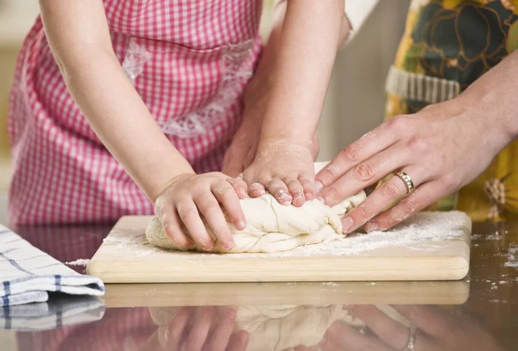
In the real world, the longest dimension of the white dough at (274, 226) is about 20.5 cm.
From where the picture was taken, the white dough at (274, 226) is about 103.6 cm away.
